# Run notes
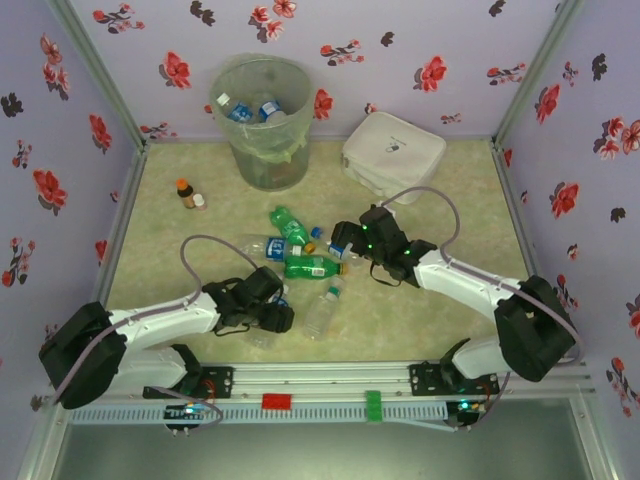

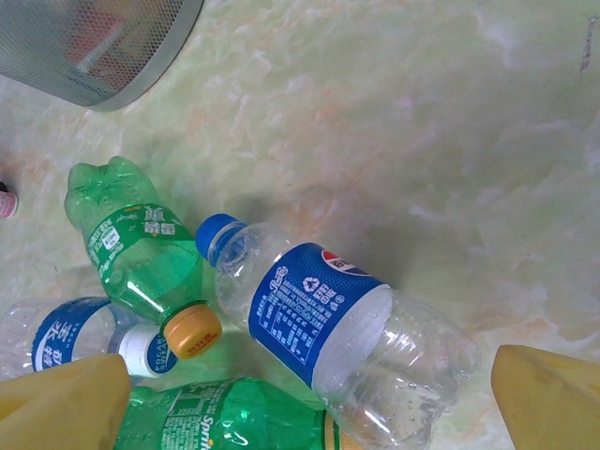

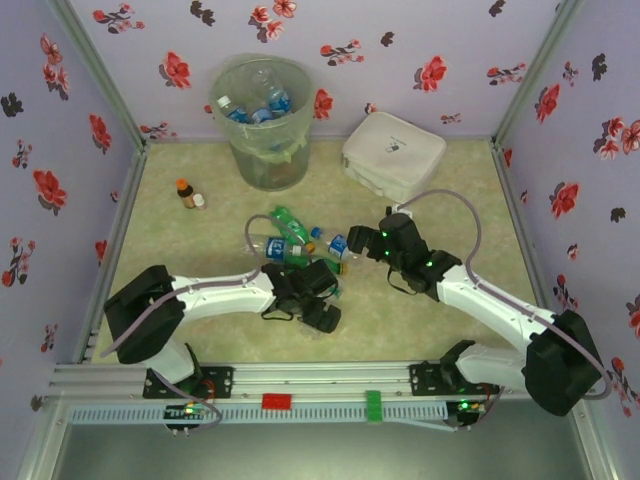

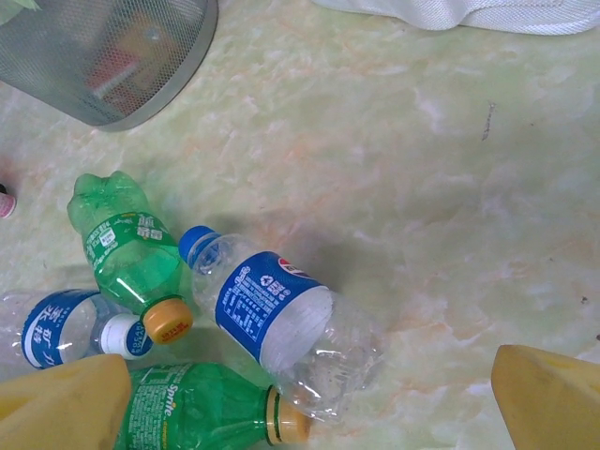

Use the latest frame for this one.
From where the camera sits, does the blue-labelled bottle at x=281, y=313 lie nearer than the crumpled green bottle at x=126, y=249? yes
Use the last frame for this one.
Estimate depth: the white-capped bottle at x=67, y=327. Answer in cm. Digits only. 24.7
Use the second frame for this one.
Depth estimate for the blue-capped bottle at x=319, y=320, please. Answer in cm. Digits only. 14.5
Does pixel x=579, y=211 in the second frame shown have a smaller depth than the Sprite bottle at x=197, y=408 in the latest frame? yes
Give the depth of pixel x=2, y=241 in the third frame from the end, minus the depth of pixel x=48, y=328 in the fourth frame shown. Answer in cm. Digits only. 16.6
